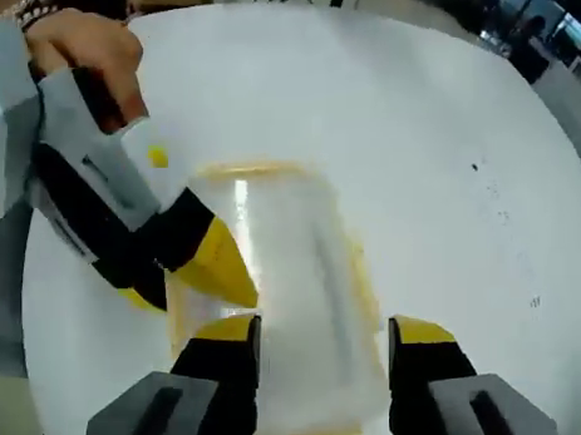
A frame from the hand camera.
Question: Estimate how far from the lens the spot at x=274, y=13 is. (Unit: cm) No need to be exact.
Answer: 44

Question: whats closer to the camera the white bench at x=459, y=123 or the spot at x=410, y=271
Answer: spot at x=410, y=271

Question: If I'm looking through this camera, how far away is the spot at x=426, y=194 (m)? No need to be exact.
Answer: 0.27

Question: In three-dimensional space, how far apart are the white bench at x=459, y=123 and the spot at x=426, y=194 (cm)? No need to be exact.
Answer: 19

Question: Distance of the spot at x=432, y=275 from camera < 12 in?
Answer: yes

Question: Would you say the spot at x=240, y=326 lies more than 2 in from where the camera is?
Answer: yes

